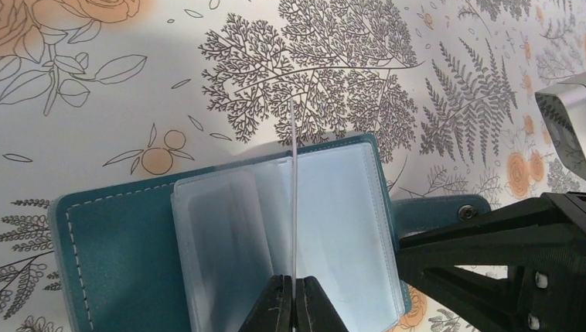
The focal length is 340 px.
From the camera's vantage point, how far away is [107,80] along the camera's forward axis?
0.398 feet

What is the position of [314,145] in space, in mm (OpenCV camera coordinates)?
(10, -10, 162)

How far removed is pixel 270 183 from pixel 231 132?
0.102ft

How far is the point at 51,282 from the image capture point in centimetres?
10.5

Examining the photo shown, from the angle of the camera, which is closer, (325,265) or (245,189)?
(245,189)

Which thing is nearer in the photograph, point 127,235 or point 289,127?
point 127,235

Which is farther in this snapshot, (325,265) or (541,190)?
(541,190)

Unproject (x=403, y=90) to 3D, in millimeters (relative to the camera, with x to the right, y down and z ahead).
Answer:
(71, -48, 217)

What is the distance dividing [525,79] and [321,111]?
262 mm

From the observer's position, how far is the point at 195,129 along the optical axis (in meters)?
0.138

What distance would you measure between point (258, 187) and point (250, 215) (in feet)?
0.038

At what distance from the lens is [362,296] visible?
0.537 ft

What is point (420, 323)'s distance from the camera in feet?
0.663

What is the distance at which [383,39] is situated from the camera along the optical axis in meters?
0.212

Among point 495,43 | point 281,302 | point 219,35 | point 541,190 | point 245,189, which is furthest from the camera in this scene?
point 541,190

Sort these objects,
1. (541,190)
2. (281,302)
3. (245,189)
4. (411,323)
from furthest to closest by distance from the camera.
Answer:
(541,190), (411,323), (245,189), (281,302)

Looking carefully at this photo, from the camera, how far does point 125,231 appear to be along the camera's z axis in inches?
4.01

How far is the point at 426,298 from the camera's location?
8.18 inches

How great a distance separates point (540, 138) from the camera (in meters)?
0.329

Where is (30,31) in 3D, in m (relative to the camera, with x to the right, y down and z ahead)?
(-0.088, -0.045, 0.110)

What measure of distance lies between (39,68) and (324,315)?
0.390ft

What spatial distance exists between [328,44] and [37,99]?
13.6 cm

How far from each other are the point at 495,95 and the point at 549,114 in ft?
0.459
